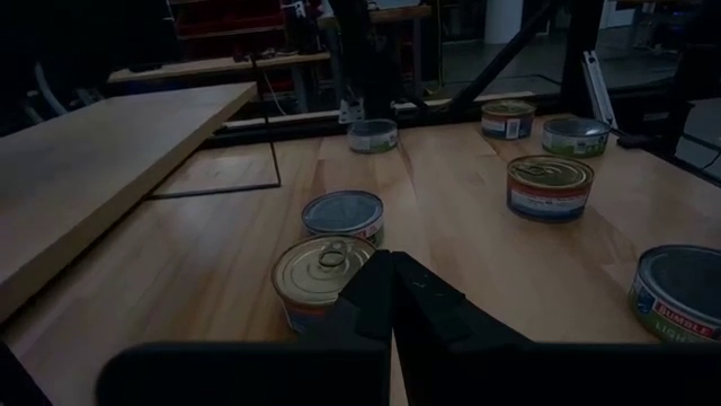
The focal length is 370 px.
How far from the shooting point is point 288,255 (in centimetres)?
30.5

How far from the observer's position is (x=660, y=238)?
1.117ft

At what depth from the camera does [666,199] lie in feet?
1.30

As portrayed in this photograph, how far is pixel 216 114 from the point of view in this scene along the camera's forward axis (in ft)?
1.10

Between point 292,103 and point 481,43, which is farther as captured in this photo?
point 481,43

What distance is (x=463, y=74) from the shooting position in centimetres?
373.7

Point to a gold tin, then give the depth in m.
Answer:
(323,271), 0.284 m

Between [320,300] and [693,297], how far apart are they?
0.25 m

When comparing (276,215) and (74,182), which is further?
(276,215)

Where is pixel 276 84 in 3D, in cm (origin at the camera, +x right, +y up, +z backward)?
(-76.1, 107.6, -320.9)

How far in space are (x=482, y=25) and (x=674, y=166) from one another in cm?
437.4

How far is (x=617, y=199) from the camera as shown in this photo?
407 millimetres

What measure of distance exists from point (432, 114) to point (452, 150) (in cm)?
14.1

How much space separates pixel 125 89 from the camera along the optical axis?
2632 mm

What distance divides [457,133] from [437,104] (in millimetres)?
106

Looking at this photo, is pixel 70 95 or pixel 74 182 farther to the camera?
pixel 70 95

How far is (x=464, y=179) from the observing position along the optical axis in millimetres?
486

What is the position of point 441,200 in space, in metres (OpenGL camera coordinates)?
(0.095, 0.007, -0.443)
